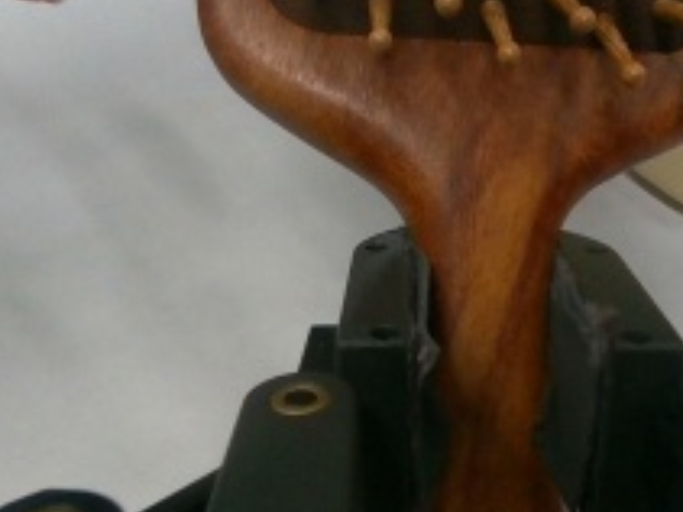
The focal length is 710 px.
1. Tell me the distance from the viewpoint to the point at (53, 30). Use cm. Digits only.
34.5
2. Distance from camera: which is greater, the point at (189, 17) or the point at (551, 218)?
point at (189, 17)
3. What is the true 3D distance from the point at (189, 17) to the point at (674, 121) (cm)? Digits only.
30.7
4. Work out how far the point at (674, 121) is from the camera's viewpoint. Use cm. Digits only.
8.3
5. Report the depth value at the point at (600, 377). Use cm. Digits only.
6.8
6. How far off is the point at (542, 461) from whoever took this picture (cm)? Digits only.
8.0
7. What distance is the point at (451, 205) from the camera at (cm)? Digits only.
8.4
